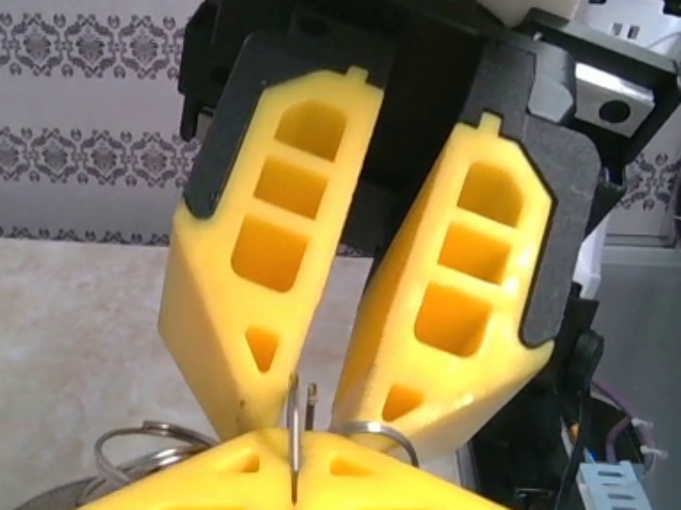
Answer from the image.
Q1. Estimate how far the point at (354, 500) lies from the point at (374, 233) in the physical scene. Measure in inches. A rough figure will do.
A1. Approximately 4 in.

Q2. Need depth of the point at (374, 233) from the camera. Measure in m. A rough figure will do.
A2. Approximately 0.17 m.

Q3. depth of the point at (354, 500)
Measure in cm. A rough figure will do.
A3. Approximately 7 cm.

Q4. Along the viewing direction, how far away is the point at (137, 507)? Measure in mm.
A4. Approximately 71 mm.

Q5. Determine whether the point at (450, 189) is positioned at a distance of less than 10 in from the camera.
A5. Yes.

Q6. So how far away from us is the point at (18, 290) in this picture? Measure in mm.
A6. Approximately 689 mm.

